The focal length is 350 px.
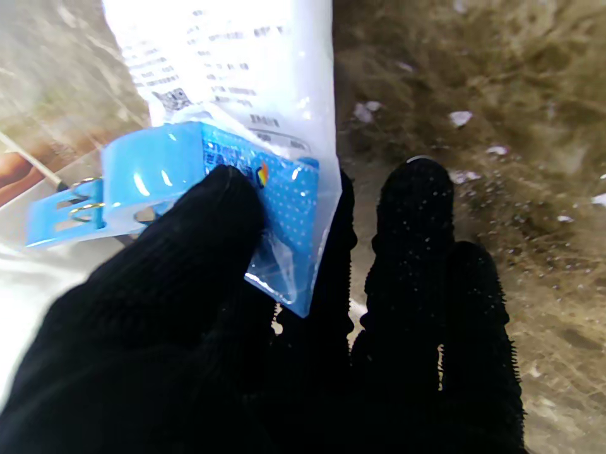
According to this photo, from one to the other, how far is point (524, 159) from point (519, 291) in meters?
0.054

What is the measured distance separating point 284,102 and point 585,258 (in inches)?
3.81

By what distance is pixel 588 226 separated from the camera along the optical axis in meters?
0.095

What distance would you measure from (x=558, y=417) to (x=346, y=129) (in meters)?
0.164

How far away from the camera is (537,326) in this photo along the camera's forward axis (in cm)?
13.1

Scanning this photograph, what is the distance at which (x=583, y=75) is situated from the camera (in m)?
0.075

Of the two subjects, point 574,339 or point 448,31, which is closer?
point 448,31

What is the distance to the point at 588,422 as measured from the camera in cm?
15.0

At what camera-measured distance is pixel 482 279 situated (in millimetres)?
110

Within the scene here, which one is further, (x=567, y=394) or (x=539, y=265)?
(x=567, y=394)

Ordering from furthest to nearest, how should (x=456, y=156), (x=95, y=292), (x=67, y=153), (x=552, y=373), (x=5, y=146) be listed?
(x=5, y=146)
(x=67, y=153)
(x=552, y=373)
(x=456, y=156)
(x=95, y=292)

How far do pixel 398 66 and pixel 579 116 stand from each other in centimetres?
4.4

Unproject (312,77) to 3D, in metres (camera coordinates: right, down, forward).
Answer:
(0.002, -0.038, 0.088)

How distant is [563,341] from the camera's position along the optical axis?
5.06 inches

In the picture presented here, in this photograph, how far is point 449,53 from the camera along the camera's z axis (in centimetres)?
8.8

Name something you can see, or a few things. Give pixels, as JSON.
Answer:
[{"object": "blue clip", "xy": [164, 173]}, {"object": "packet", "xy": [252, 69]}]

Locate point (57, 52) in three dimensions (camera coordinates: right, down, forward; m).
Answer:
(-0.162, -0.115, 0.220)

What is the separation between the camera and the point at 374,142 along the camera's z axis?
11.9 centimetres
